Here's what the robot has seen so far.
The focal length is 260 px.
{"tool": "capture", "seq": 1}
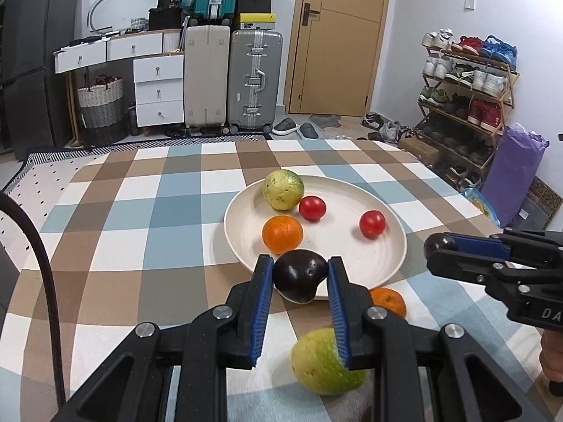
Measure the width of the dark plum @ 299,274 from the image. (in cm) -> 2.3 centimetres
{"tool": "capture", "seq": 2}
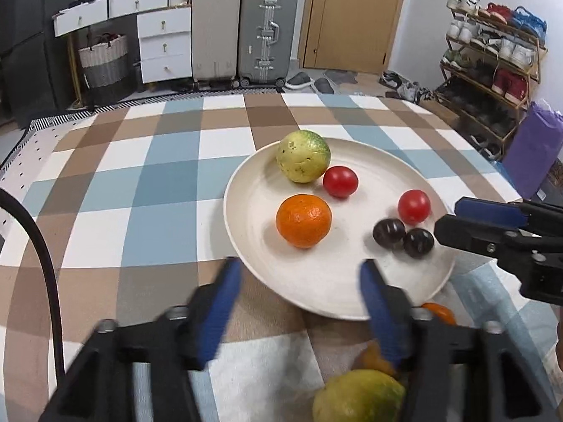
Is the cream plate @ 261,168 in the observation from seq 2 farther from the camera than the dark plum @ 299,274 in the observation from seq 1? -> yes
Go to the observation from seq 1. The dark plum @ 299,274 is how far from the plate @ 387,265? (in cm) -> 17.0 centimetres
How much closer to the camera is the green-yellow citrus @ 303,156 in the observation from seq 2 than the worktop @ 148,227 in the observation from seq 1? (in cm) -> 4.6 centimetres
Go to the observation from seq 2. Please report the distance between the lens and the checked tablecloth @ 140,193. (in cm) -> 21.6 centimetres
